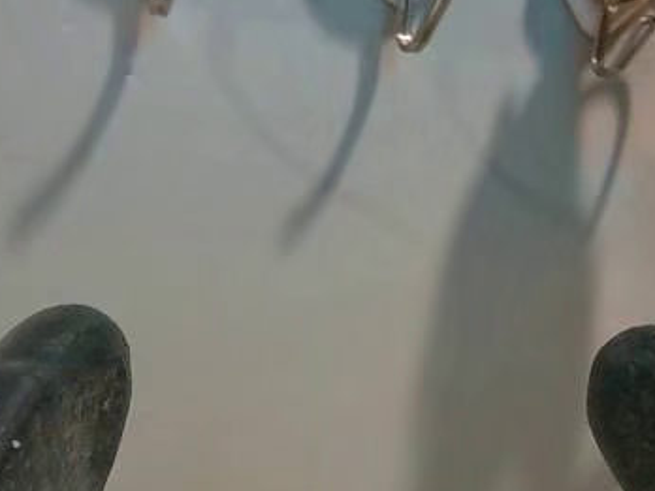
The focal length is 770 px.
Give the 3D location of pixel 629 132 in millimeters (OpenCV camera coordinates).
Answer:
(92, -34, 239)

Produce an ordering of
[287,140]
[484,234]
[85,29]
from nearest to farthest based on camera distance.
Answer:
[85,29]
[287,140]
[484,234]

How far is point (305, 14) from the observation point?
0.652 ft

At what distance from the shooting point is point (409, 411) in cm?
22.7

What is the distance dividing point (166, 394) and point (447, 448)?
89 mm

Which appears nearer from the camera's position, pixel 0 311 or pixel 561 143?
pixel 0 311

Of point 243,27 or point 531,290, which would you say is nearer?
point 243,27

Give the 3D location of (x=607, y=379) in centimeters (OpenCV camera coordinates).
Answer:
(3.6, 1.7, 10.0)

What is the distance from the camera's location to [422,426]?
229mm

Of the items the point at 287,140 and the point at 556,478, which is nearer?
the point at 287,140

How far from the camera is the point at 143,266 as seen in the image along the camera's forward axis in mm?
194

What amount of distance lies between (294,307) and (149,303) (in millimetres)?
39

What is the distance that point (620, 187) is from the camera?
24.1 centimetres

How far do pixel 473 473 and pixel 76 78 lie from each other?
163 millimetres

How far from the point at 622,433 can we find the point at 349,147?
128 mm

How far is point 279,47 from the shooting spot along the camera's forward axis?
0.649ft

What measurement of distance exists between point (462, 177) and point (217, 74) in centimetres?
7.5

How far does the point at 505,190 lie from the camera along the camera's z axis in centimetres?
22.7

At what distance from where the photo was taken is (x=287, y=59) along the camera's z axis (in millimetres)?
199

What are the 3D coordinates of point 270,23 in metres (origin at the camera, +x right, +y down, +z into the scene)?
(-0.015, -0.056, 0.196)

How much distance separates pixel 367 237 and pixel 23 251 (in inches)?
3.55

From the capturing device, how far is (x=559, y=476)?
0.250m

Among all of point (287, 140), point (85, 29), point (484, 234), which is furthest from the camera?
point (484, 234)
